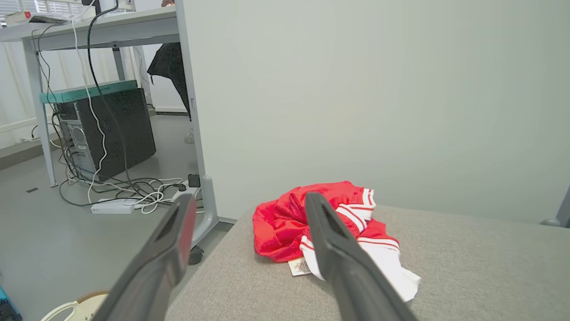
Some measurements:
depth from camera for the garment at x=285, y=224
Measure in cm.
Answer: 38.5 cm
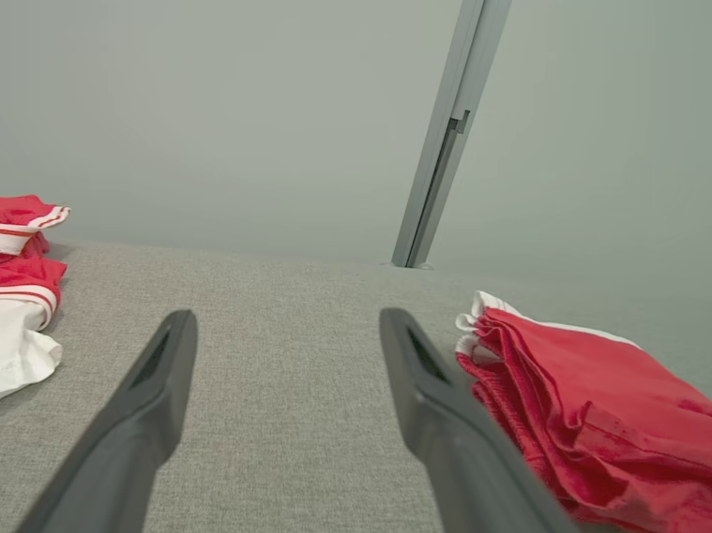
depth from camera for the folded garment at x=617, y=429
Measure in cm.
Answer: 22.3 cm
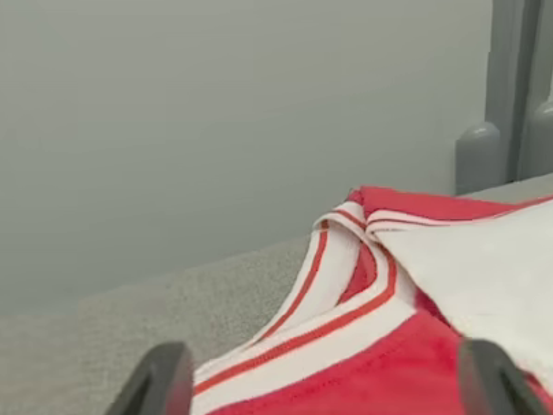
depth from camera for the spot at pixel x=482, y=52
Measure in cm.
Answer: 55.4 cm
